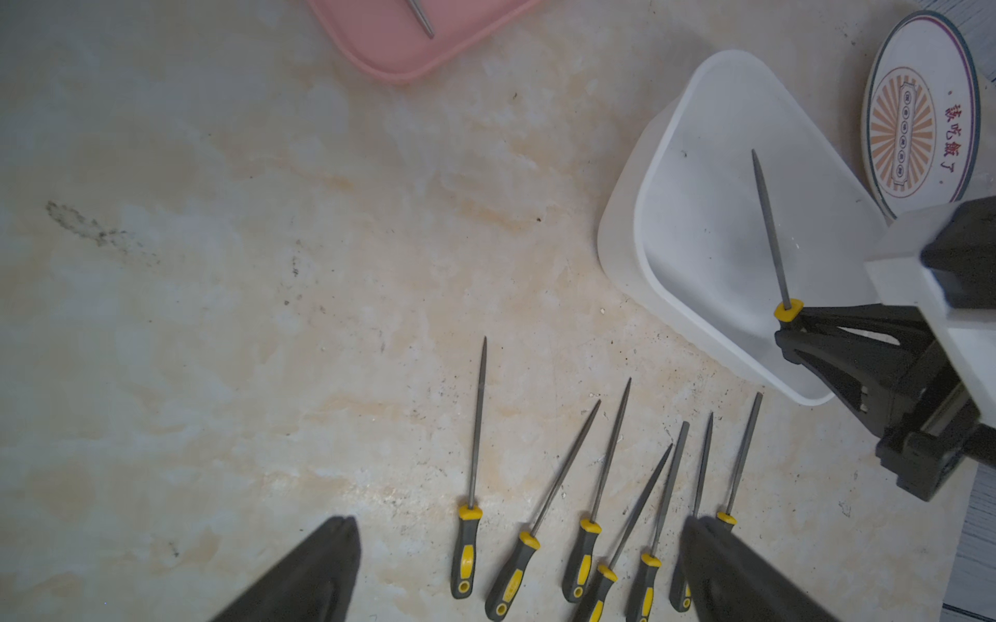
Q1. Lateral shift needed to align the end effector with the pink tray seen at (375,31)?
A1. Left: 7.9 centimetres.

Q2. Find the depth of the pink tray seen at (375,31).
A2. Roughly 21.0 centimetres.

Q3. Vertical misalignment, gripper frame, to the pink tray seen at (375,31): how much and which way?
A3. Up: 14.1 centimetres.

